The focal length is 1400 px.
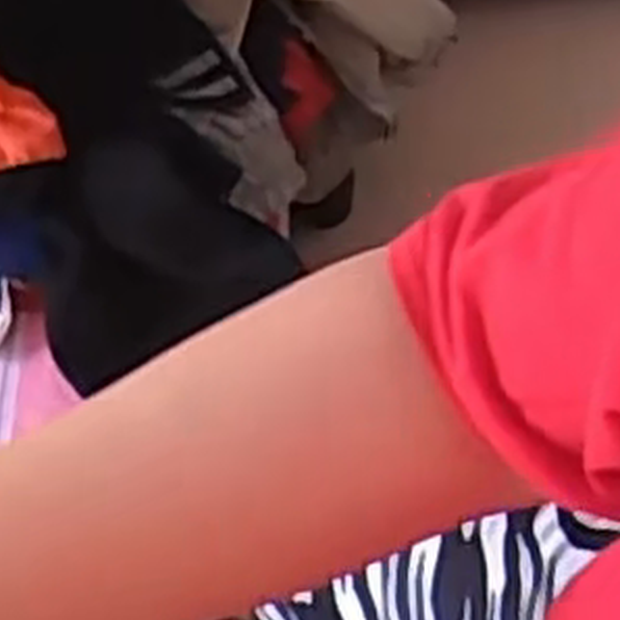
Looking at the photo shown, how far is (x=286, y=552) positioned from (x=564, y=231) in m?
0.133

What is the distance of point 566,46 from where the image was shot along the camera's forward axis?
171.5 centimetres

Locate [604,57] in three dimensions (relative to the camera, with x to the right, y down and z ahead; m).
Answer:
(0.375, -0.321, 1.747)

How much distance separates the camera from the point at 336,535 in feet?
1.469

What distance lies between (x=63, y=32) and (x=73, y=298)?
0.166m

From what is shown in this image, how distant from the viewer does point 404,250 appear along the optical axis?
44.9cm

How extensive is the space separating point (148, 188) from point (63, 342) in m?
0.105

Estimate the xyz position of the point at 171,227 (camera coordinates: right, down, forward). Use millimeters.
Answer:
(-81, -49, 829)

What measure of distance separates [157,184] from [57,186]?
0.252 feet

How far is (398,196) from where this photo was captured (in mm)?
1778

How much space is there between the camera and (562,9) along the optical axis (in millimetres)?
1684

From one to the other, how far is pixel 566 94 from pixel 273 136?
902 millimetres

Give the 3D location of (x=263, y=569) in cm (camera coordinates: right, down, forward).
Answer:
(-1.4, 7.8, 44.4)

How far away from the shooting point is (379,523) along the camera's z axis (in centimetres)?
45.1

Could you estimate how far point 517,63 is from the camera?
170.5cm

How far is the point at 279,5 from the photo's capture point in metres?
1.000

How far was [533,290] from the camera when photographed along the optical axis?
0.398m
